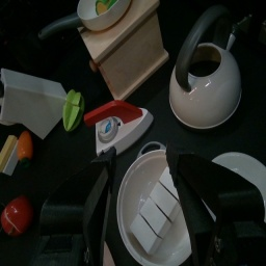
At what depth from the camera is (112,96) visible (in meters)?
0.399

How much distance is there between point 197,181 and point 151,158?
0.163m

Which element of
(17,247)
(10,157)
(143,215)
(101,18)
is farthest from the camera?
(10,157)

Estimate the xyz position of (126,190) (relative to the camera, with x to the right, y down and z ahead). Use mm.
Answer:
(-12, 68, 253)

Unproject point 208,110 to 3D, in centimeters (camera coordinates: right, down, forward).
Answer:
(12.4, -2.7, 27.1)

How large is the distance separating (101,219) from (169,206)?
5.74 inches

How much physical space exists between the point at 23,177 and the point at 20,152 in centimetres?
5.0

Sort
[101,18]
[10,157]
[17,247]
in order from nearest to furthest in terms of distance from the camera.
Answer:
[101,18]
[17,247]
[10,157]

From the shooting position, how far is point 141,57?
35.1 cm

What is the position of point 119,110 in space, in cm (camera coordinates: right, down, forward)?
(-2.5, -2.9, 29.9)

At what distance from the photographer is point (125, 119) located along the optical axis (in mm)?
318

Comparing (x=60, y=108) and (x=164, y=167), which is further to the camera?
(x=60, y=108)

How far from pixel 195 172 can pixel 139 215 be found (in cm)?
16.2

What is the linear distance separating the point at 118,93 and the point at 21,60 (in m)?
0.335

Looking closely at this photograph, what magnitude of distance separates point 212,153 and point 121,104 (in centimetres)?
17.1

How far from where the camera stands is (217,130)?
292 mm

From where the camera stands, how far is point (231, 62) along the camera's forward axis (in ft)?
0.891

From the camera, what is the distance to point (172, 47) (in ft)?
1.350

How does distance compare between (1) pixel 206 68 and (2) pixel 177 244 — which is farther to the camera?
(1) pixel 206 68

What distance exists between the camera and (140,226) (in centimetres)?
23.1

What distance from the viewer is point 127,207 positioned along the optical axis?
9.90 inches

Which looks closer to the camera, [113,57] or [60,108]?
[113,57]

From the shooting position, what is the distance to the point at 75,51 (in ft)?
1.783
